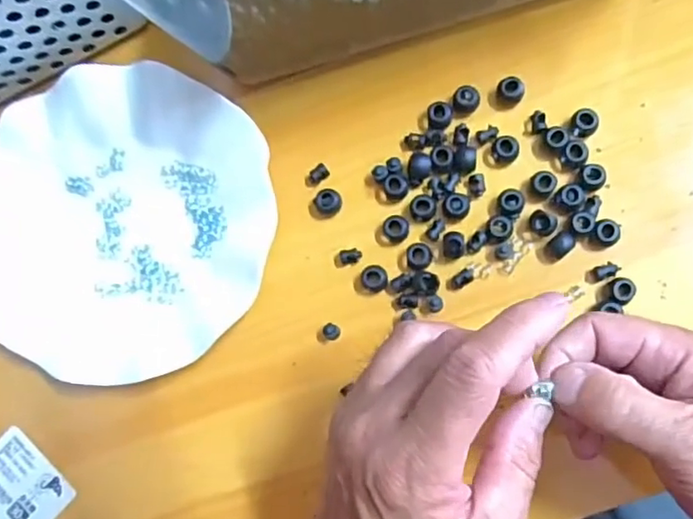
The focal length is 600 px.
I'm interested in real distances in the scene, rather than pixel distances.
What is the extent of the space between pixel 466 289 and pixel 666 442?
0.145 meters

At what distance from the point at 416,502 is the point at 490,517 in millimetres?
38

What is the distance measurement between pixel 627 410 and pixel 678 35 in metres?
0.237

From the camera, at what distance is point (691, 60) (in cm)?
33.6

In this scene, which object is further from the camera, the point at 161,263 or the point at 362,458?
the point at 161,263

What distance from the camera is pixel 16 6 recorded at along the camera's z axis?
1.111 feet

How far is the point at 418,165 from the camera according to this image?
0.345 metres

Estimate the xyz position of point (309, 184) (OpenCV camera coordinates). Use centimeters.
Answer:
(-2.0, -4.3, 36.6)

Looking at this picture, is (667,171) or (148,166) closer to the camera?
(667,171)

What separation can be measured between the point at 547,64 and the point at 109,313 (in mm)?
296

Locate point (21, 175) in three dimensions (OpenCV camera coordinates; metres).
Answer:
(-0.192, -0.048, 0.384)

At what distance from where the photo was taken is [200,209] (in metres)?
0.368

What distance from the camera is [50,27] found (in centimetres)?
36.3

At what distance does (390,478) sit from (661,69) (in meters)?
0.285

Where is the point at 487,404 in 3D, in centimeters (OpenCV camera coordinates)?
(4.7, 4.9, 19.2)

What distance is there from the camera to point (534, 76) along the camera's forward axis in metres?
0.353

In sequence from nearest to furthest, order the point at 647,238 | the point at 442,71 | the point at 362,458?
the point at 362,458 < the point at 647,238 < the point at 442,71

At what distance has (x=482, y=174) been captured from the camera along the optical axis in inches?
13.60

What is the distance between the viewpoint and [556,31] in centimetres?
35.7

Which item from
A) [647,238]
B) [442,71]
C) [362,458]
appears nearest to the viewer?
[362,458]

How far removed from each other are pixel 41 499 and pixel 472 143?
13.08 inches

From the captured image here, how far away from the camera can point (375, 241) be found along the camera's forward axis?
355 mm

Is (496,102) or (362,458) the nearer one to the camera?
(362,458)
